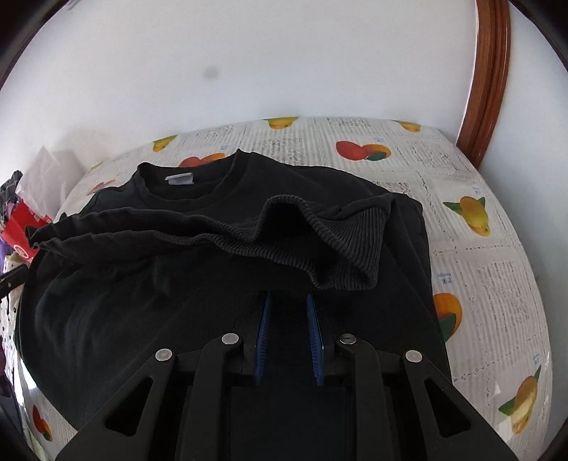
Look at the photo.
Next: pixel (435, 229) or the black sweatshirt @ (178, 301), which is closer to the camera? The black sweatshirt @ (178, 301).
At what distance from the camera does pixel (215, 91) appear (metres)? 0.315 metres.
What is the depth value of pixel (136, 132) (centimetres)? 35.8 centimetres.
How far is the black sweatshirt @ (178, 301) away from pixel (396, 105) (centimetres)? 46.1 centimetres.
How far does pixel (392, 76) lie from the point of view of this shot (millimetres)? 277 millimetres.
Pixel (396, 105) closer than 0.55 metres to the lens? Yes.
